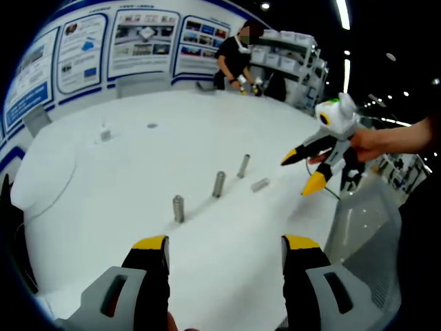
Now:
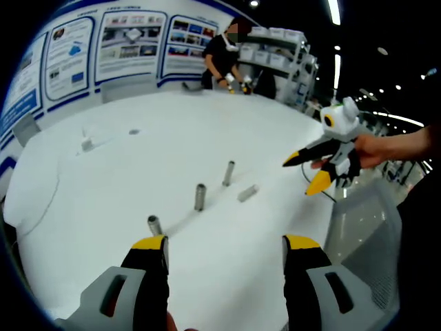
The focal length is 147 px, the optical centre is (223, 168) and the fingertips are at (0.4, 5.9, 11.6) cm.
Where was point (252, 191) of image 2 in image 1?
[263, 183]
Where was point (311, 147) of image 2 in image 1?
[308, 143]
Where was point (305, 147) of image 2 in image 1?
[302, 144]
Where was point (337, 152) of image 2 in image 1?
[333, 151]
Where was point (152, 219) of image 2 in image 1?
[177, 200]
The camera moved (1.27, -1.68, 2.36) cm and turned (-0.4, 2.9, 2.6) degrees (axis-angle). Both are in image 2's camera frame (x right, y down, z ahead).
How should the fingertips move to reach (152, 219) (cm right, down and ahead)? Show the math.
In image 1: (177, 200)
Lens distortion: too large to triangulate
Depth ~ 15.7 cm
Right of the camera ~ -8.6 cm
Down from the camera ~ 6.2 cm
From the fingertips = (right, down, depth) - fingertips = (-8.6, 6.2, 15.7) - (0.4, 5.9, 11.6) = (-9.0, 0.3, 4.1) cm
Between the fingers? no
